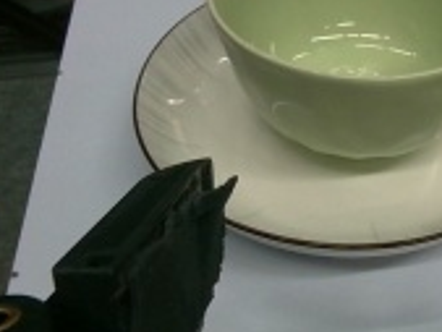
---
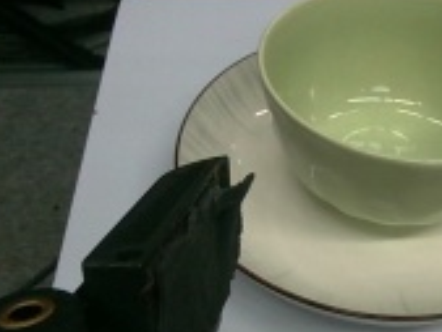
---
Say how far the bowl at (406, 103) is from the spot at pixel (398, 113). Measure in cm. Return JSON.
{"estimate_cm": 0.7}
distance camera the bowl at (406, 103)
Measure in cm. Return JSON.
{"estimate_cm": 28.4}
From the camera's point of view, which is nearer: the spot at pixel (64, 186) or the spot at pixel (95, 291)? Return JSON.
{"estimate": "spot at pixel (95, 291)"}
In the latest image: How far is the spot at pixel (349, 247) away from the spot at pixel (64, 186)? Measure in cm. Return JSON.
{"estimate_cm": 99.9}
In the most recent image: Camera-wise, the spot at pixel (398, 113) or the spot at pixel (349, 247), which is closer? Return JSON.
{"estimate": "spot at pixel (349, 247)"}
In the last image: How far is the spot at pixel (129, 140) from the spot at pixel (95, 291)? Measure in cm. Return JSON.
{"estimate_cm": 24.1}
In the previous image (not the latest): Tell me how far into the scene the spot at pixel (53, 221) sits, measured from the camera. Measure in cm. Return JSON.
{"estimate_cm": 25.4}
